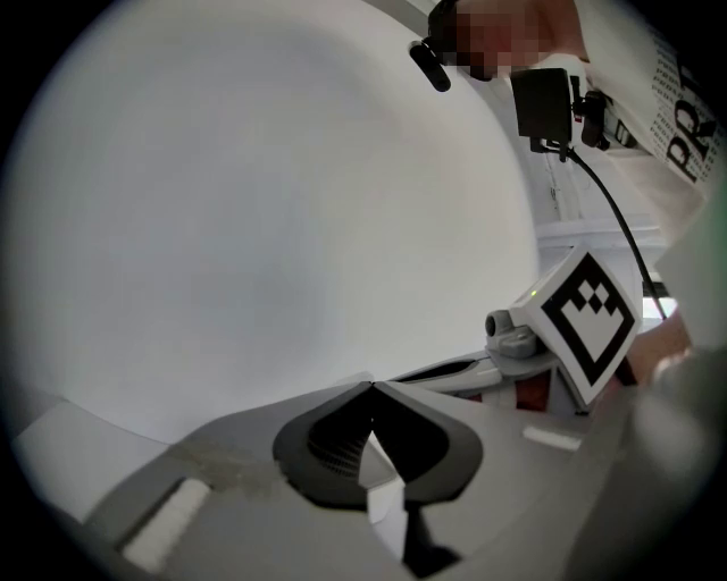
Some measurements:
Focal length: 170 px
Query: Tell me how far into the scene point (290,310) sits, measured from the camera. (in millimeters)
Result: Approx. 207 mm.
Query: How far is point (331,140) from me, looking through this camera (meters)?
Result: Approx. 0.227 m.
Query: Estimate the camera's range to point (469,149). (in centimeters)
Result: Approx. 47.3 cm.
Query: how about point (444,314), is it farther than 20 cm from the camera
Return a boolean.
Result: True
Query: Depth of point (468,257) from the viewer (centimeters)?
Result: Approx. 43.5 cm.
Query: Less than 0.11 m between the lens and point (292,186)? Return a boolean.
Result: False
